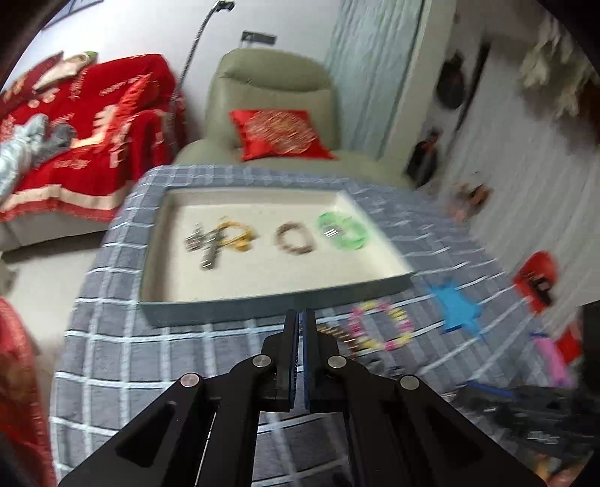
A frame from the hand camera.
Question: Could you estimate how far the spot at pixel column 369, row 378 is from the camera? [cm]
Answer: Approximately 6.9 centimeters.

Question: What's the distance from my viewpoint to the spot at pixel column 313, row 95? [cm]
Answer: Approximately 112.7 centimeters.

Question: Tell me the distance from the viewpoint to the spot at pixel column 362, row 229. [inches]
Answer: Approximately 13.6 inches.

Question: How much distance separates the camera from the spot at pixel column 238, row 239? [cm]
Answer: Approximately 26.7 centimeters.

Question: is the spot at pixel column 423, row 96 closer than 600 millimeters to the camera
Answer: No.

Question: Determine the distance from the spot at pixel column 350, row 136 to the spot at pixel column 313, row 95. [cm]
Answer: Approximately 34.2 centimeters.

